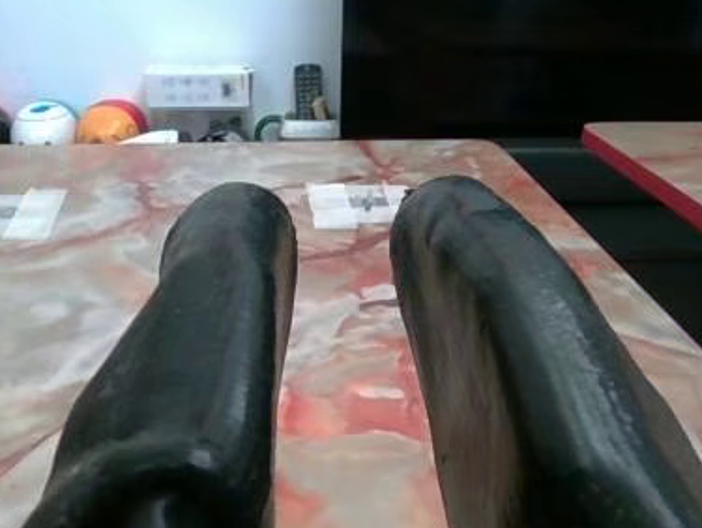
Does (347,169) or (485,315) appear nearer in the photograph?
(485,315)

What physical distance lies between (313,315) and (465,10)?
0.666m

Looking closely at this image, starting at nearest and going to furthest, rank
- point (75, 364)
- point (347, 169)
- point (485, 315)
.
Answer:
point (485, 315) → point (75, 364) → point (347, 169)

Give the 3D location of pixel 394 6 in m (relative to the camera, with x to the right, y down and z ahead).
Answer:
(0.053, -0.310, 0.927)

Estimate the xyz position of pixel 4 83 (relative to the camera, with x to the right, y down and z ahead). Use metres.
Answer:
(-0.478, -0.248, 1.031)

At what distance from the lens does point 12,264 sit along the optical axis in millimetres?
438

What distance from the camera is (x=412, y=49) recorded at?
951 millimetres

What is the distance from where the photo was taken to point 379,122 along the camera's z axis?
986 mm

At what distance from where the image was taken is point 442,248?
0.262ft

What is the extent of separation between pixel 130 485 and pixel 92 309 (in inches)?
13.66

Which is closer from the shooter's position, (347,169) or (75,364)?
(75,364)

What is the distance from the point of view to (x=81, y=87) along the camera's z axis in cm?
104.6

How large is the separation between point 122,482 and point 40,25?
107.8cm

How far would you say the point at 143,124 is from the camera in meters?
1.034

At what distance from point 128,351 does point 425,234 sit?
37mm

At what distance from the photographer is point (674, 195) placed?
1.918 ft

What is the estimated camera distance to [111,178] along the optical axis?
588 mm

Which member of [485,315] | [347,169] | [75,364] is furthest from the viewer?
[347,169]

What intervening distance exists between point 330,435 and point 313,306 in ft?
0.368

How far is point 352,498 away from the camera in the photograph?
262 millimetres

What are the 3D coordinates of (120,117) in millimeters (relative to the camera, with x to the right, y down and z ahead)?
(-307, -195, 1003)

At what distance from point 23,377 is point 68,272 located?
11.1 centimetres
